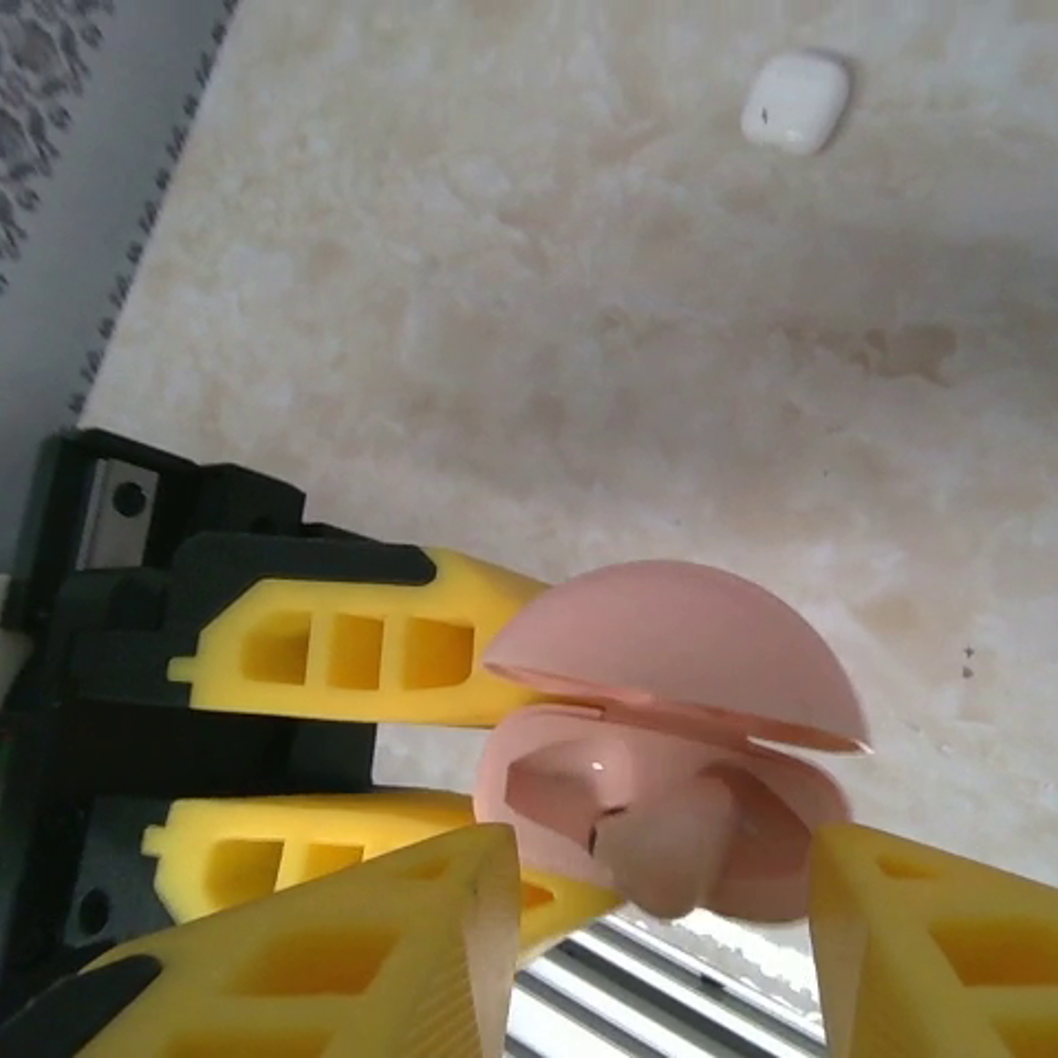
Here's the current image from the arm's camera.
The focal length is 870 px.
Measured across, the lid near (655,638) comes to 18 mm.
